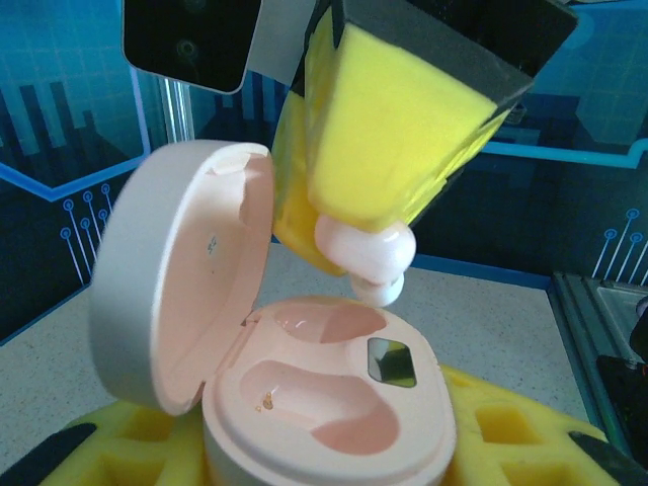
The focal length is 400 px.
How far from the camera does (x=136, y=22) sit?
0.12m

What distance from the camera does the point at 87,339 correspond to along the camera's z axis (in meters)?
0.51

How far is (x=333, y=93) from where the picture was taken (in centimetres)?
7.3

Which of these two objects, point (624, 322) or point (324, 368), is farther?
point (624, 322)

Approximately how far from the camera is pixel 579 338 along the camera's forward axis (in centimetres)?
53.4

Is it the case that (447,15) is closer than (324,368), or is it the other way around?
(324,368)

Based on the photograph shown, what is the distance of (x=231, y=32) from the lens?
0.13 meters

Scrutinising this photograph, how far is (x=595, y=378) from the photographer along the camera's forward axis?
47.3 cm

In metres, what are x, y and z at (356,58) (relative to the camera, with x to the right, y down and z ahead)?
(0.006, -0.034, 0.072)

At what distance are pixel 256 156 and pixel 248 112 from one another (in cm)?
70.6

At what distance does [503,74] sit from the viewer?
8.9 cm

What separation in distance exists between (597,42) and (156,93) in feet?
2.33

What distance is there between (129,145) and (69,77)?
14.5 centimetres

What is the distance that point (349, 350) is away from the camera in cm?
7.2

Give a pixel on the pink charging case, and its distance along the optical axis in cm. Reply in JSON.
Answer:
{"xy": [334, 415], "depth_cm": 6.1}

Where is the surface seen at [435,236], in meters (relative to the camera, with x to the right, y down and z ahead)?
(0.206, -0.011, 0.727)

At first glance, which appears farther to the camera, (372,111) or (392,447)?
(372,111)

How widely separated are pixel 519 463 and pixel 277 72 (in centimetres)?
14.7
